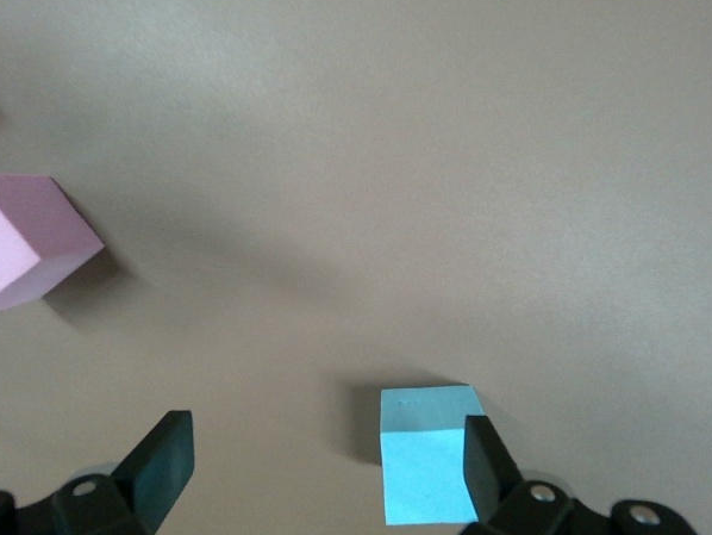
A caption banner slides in from one edge of the photo. From which edge, top or bottom, must it come to cover the light blue block at (422, 418) before the pink block at (33, 240)?
bottom

Putting the light blue block at (422, 418) into the spot the pink block at (33, 240) currently occupies means moving it which way in the image, left or right?
left

In the camera image, which way does the gripper travel when it goes straight from the pink block at (33, 240) over to the light blue block at (422, 418): right or left?
right

